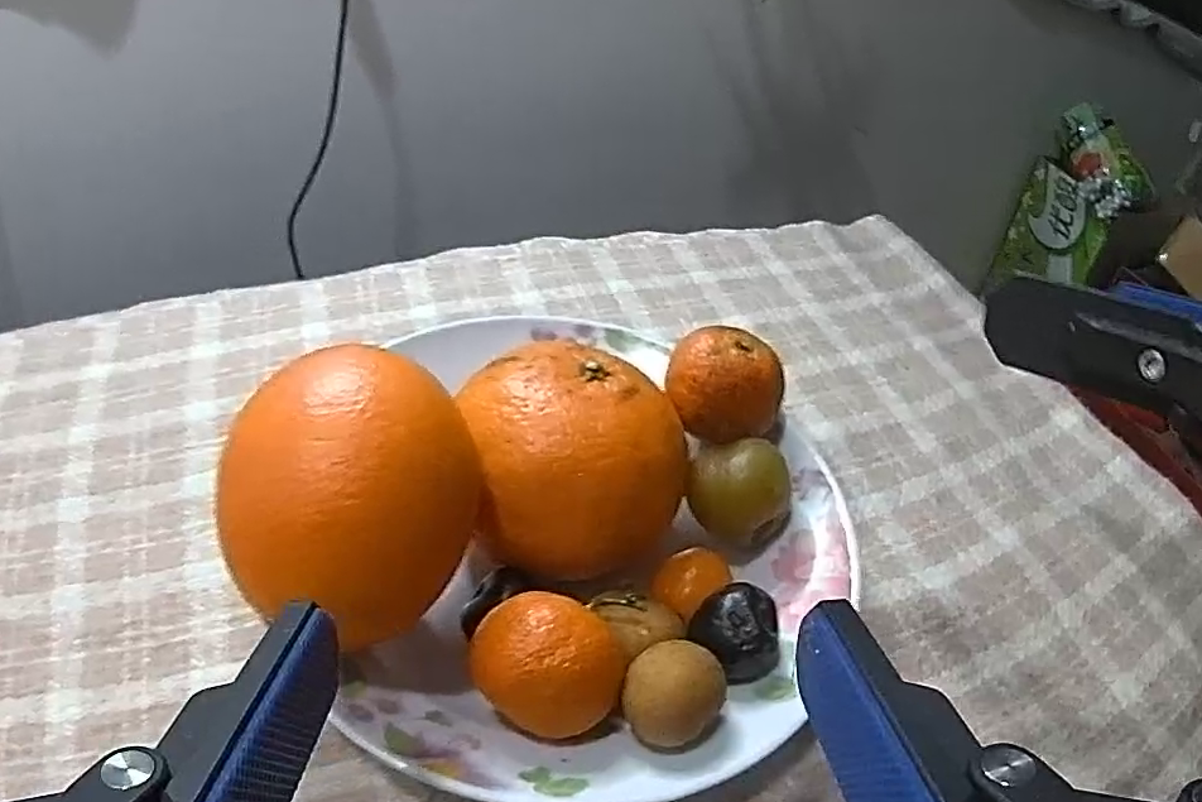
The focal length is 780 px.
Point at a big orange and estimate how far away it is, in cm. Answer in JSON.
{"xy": [347, 465], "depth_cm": 15.7}
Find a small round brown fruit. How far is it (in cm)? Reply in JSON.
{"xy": [671, 700], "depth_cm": 16.8}
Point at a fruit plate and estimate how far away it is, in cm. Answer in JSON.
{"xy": [410, 705], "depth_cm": 17.8}
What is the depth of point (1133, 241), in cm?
62.8
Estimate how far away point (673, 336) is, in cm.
34.1
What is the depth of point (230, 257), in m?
0.48
